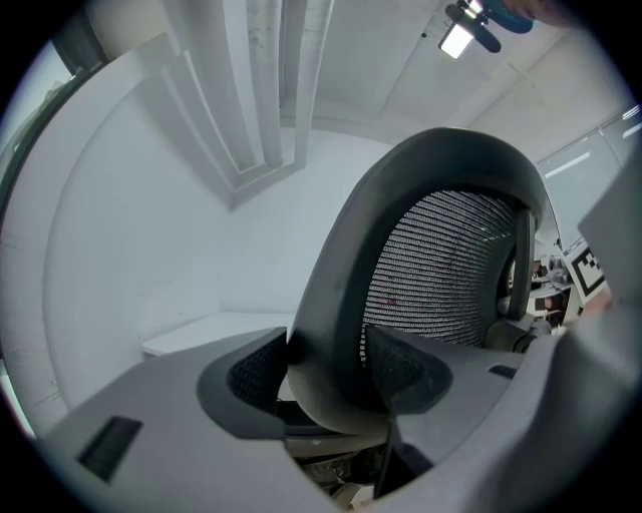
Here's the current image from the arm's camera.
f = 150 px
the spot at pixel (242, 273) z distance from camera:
90.6 centimeters
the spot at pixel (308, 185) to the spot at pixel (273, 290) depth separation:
16.4 centimeters
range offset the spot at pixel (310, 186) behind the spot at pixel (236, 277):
19.3 centimeters
